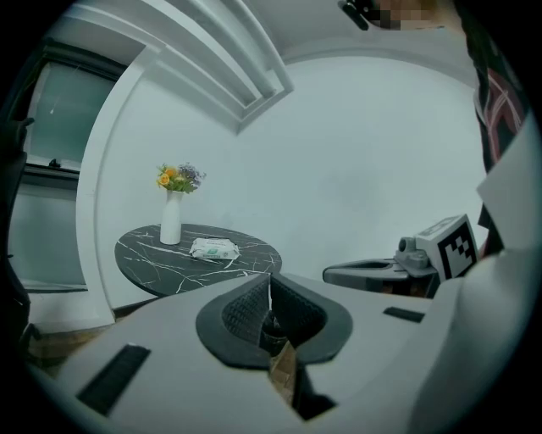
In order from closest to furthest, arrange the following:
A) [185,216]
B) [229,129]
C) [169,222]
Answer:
[169,222] < [185,216] < [229,129]

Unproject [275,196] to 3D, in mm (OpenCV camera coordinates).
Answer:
(40, -127, 872)

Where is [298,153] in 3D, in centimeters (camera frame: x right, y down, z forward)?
(19.2, -40.7, 79.7)

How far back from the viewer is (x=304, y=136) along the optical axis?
30.60 inches

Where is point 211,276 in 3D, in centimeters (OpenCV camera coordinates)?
(-17.8, 19.0, 34.6)

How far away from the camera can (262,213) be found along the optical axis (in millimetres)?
916

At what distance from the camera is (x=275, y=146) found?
88.8 cm

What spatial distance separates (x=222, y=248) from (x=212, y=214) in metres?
0.680

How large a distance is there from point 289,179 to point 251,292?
0.814m

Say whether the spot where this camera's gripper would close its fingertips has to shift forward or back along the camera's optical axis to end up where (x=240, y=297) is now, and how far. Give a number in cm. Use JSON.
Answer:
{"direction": "back", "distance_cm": 4.3}

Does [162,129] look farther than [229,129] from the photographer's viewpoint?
No

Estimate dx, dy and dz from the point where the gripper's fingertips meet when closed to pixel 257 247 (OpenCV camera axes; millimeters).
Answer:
(-78, 141, 615)

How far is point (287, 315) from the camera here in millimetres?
77

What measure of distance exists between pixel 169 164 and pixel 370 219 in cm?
124.7

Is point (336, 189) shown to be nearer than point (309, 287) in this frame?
No

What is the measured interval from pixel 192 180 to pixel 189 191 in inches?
2.67

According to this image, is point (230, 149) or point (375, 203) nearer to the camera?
point (375, 203)

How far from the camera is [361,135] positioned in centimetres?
59.4

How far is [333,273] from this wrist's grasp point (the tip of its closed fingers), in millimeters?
72

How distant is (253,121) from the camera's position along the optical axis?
101.8 centimetres

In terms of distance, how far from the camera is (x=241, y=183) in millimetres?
1037

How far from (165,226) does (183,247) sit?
0.387 feet

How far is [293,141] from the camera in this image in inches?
32.20

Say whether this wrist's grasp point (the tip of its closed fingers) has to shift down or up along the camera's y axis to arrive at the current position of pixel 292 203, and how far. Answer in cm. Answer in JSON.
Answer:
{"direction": "up", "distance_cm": 12.2}

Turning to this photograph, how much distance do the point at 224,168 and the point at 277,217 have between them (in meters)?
0.674

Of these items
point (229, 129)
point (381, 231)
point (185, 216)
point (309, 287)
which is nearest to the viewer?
point (309, 287)

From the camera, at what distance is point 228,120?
98.2 centimetres
